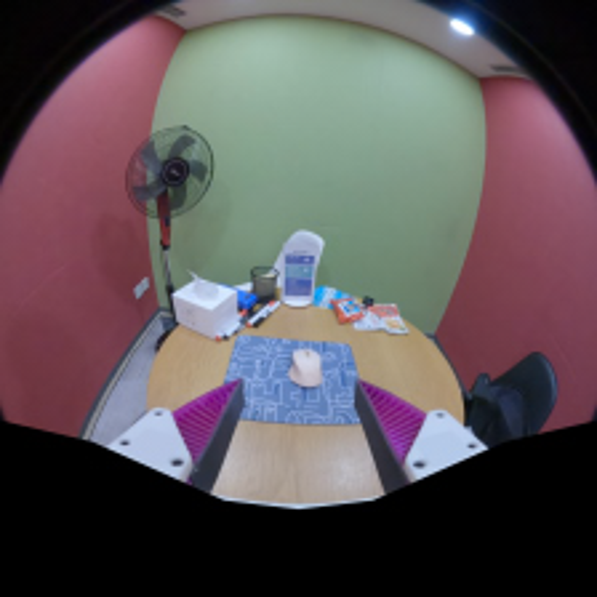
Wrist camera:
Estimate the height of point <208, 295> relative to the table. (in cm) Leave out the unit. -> 10.7
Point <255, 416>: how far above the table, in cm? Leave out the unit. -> 0.0
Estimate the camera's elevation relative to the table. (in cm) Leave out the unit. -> 40.5
